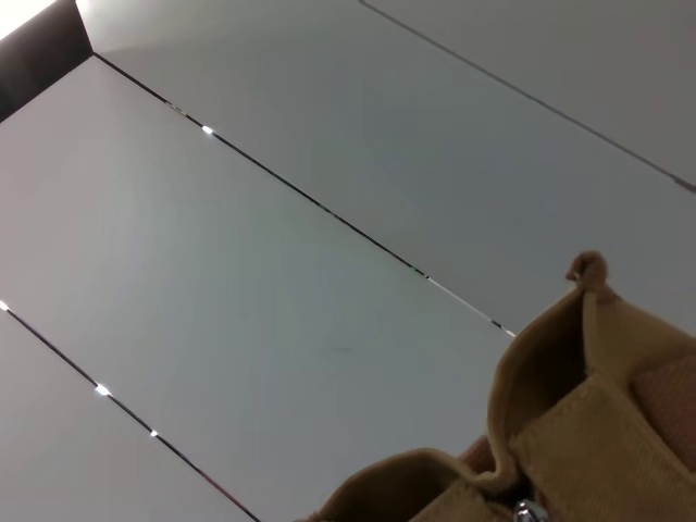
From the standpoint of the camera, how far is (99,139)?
3.300 ft

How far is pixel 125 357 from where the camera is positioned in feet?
2.748

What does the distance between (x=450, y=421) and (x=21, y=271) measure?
60.1 cm

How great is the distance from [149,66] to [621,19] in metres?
0.743

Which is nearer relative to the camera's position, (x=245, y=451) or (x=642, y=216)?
(x=642, y=216)

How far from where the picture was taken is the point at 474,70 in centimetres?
61.7

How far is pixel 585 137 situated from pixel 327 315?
428mm

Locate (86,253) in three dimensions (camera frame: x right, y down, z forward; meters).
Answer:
(-0.368, -0.012, 0.908)

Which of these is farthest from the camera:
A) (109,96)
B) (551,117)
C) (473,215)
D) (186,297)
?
(109,96)

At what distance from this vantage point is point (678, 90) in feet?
1.643

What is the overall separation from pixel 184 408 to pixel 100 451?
0.103m

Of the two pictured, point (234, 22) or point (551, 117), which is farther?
point (234, 22)

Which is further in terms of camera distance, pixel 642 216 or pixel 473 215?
pixel 473 215

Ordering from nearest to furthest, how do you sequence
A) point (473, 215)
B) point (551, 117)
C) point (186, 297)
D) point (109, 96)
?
point (551, 117), point (473, 215), point (186, 297), point (109, 96)

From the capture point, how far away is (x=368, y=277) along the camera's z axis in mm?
920

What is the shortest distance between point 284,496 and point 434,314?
0.999 feet

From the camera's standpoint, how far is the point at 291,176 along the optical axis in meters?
0.959

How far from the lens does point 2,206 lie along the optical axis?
3.079 ft

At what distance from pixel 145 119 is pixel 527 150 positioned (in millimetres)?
641

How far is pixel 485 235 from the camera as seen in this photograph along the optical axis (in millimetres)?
763

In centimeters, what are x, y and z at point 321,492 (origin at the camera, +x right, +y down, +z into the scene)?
(-4.0, 26.9, 77.5)

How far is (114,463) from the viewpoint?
0.768m

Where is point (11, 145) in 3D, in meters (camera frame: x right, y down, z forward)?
(-0.512, -0.175, 0.991)
